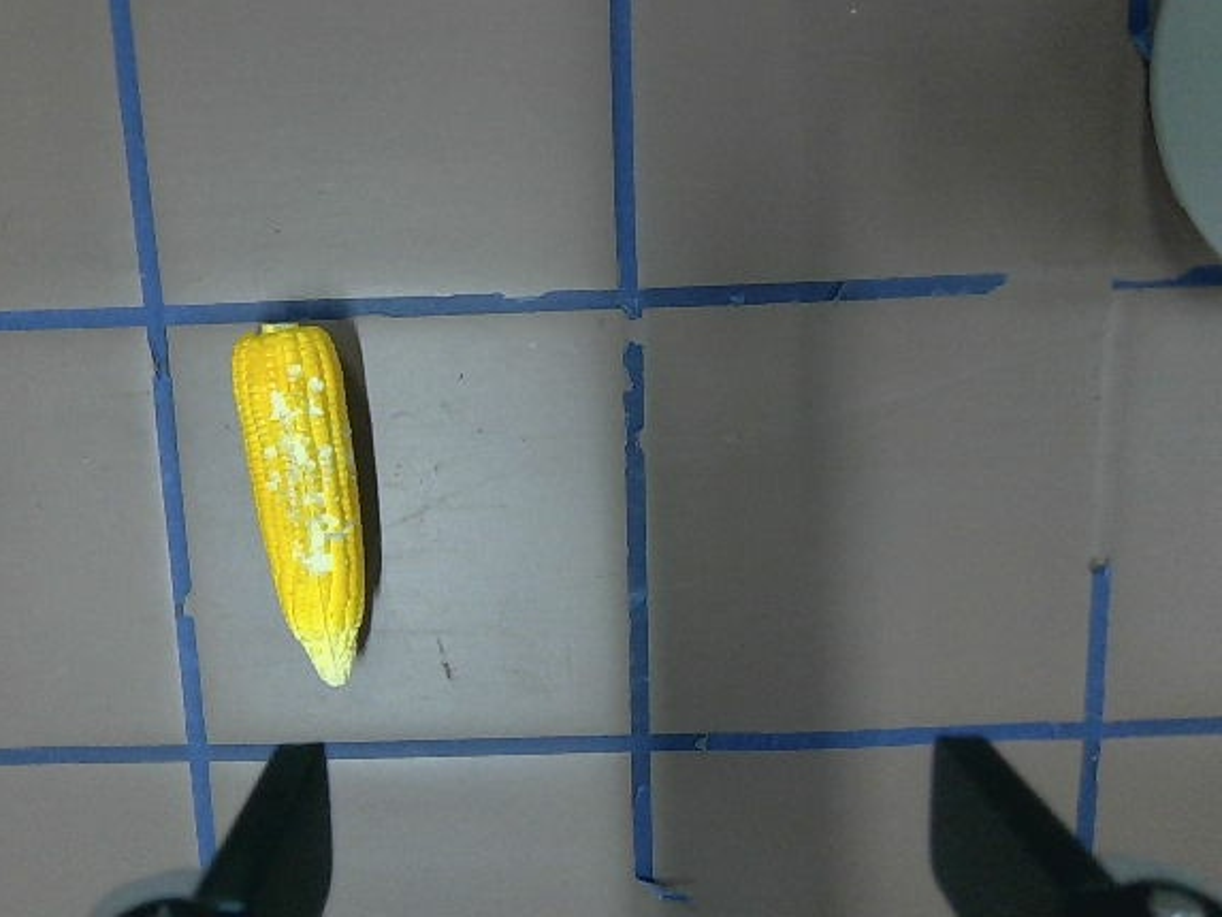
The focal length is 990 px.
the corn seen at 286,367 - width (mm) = 47
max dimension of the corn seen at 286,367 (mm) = 180
